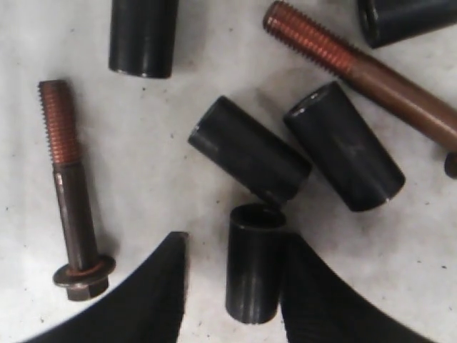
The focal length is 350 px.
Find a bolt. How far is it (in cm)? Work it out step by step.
Position in the image: (72, 194)
Opposite edges: (70, 89), (86, 300)
Size in pixels = √((86 − 70)² + (300 − 89)²) = 212 px
Actual size ≈ 7.2 cm
Depth = focal length × actual size / size in pixels = 350 × 7.2 / 212 = 11.9 cm
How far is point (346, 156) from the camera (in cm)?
9.5
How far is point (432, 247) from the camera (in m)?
0.113
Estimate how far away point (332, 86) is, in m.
0.094
